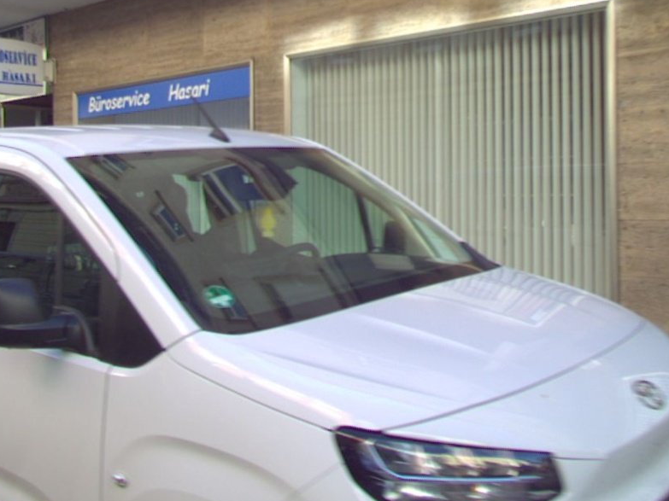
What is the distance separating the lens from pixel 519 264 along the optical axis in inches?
122

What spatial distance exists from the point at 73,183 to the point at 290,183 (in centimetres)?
80

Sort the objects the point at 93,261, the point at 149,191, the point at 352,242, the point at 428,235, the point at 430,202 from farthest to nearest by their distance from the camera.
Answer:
1. the point at 93,261
2. the point at 430,202
3. the point at 428,235
4. the point at 352,242
5. the point at 149,191

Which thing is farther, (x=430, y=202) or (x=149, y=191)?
(x=430, y=202)

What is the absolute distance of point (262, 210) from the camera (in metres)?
3.03

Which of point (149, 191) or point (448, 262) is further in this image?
point (448, 262)

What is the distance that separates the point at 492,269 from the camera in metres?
3.01

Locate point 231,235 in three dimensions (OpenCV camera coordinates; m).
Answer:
(-0.31, -0.05, 2.54)

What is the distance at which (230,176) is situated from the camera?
2.85 meters

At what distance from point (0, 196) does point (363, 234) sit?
132cm

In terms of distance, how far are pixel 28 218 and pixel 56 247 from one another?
2.75 ft

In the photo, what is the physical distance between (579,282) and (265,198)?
1102mm

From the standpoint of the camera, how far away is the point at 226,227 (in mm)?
2568

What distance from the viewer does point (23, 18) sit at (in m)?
9.95

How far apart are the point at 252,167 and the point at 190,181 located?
0.27 metres

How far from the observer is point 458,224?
344 centimetres

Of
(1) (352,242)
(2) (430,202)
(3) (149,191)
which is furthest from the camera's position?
(2) (430,202)

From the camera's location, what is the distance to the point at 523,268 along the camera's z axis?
303 centimetres

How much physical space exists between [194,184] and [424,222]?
0.94m

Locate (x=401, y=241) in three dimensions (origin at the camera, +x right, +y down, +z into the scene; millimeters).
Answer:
(254, -37, 3294)

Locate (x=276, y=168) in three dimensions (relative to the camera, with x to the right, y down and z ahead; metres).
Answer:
(-0.21, -0.29, 3.06)

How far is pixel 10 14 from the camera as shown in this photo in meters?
9.72

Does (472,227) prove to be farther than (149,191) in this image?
Yes
